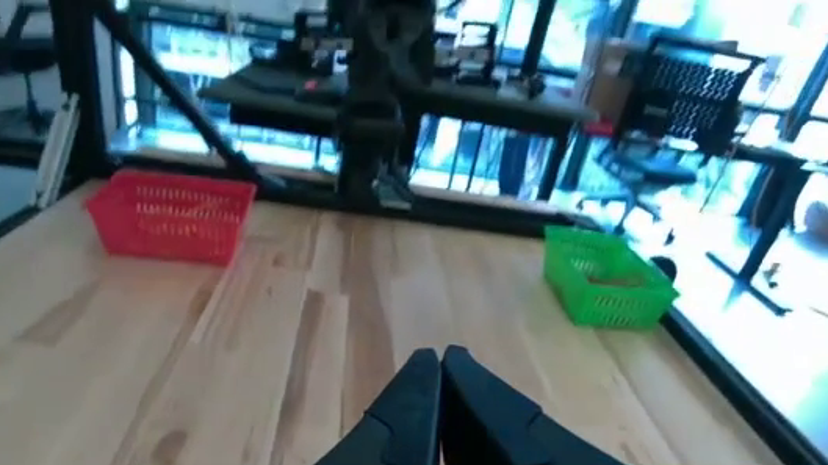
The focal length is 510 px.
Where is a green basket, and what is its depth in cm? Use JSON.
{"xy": [590, 255], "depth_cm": 66.2}
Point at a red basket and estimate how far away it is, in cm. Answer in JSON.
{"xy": [165, 216], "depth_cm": 50.0}
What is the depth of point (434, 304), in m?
0.55
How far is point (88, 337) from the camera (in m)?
0.41
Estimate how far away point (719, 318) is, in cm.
253.9
